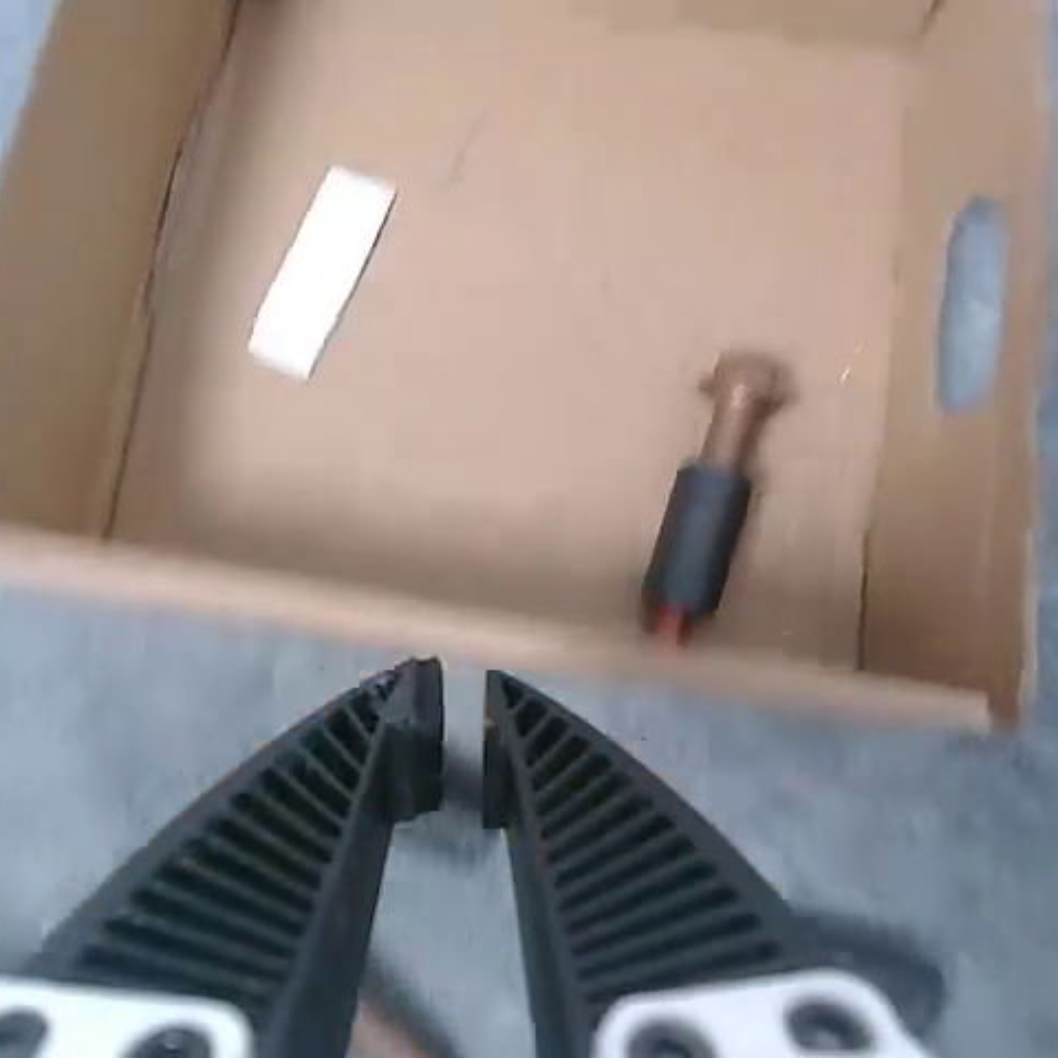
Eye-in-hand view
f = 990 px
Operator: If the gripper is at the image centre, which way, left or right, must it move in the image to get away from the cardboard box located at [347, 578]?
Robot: right
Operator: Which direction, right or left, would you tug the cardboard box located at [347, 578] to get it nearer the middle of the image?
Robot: right
